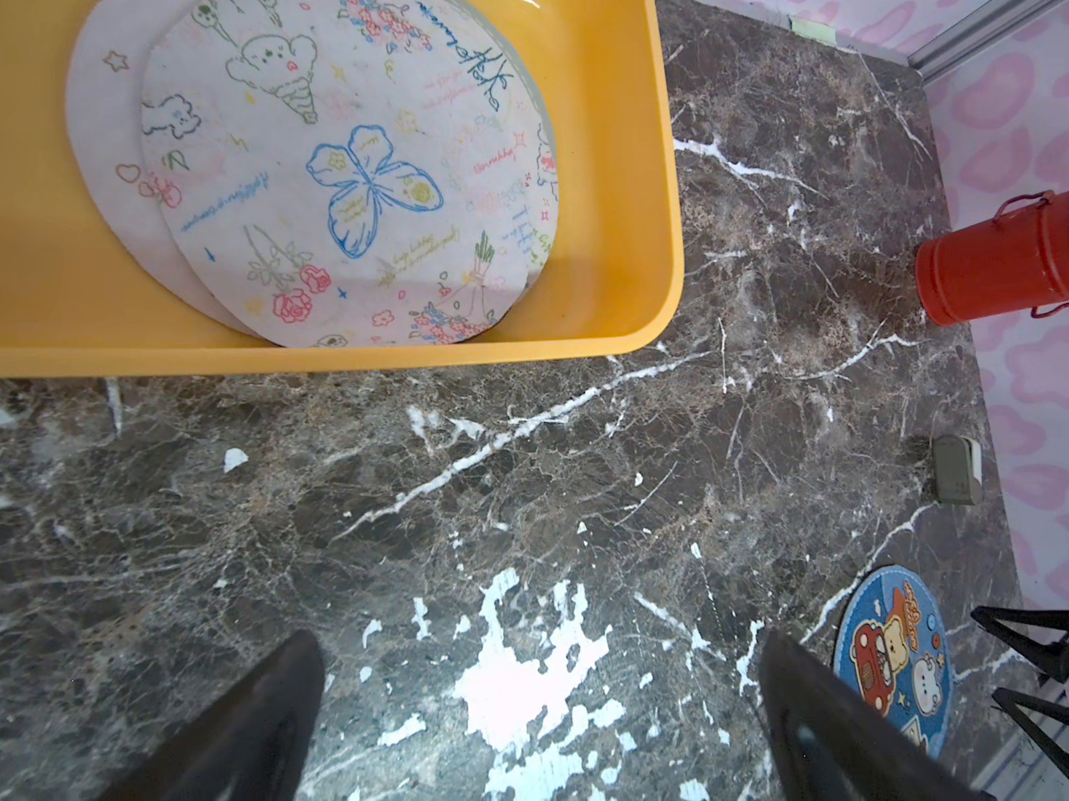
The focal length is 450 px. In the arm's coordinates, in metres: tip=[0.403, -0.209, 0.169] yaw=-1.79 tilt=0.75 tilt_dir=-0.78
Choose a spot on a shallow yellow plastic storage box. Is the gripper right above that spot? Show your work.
Shallow yellow plastic storage box: at (33, 298)
Spot straight below the gripper: (406, 543)
Gap right in the image ≈ -0.150 m
Gap up in the image ≈ 0.100 m
Image right, in the arm's axes = (cos(yaw), sin(yaw)) = (cos(-1.79), sin(-1.79)) = (-0.217, -0.976)
Image up, in the arm's axes = (-sin(yaw), cos(yaw)) = (0.976, -0.217)
Move = gap right × image right + gap up × image up = -0.150 × (-0.217, -0.976) + 0.100 × (0.976, -0.217) = (0.130, 0.125) m
Target = tip + move = (0.403, -0.209) + (0.130, 0.125) = (0.533, -0.084) m
Length of the move = √(0.130² + 0.125²) = 0.180 m
Lined up (within 0.02 m)? 0.180 ≥ 0.02, so no
